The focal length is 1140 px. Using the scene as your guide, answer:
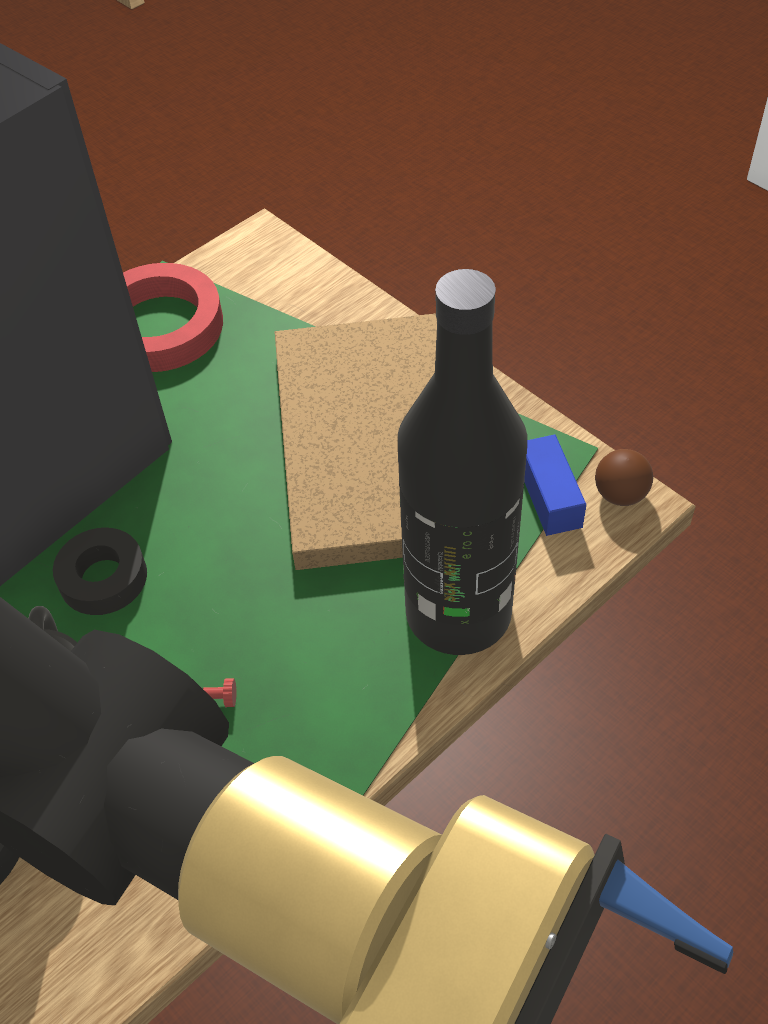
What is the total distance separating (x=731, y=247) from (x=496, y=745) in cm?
122.6

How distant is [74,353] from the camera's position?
776 millimetres

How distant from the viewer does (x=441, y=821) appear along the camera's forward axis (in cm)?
162.6

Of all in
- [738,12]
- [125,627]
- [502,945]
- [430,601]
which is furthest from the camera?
[738,12]

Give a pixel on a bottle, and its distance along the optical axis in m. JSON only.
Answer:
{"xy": [461, 481], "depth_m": 0.639}

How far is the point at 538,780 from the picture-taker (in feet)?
5.436

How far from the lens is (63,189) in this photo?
696 mm

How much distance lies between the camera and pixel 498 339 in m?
2.203

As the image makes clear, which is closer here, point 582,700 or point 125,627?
point 125,627

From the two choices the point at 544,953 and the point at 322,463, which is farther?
the point at 322,463

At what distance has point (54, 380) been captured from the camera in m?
0.774

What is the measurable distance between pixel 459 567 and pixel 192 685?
0.965 feet

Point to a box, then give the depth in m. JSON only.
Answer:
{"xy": [349, 433], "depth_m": 0.885}

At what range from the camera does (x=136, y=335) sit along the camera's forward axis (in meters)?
0.820

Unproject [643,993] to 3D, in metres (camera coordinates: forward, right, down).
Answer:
(1.475, 0.336, 0.624)

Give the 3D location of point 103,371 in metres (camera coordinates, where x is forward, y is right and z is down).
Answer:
(0.807, -0.199, -0.100)

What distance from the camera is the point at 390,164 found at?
254.9 centimetres

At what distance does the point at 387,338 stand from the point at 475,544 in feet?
1.027

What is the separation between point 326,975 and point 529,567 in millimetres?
505
